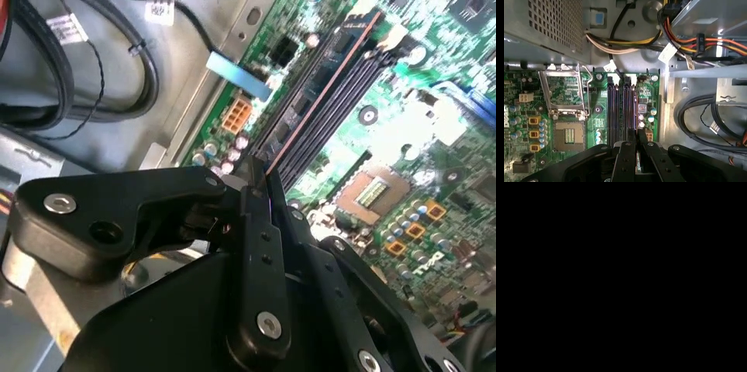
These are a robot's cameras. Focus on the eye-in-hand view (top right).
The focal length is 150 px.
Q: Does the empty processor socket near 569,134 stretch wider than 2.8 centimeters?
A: Yes
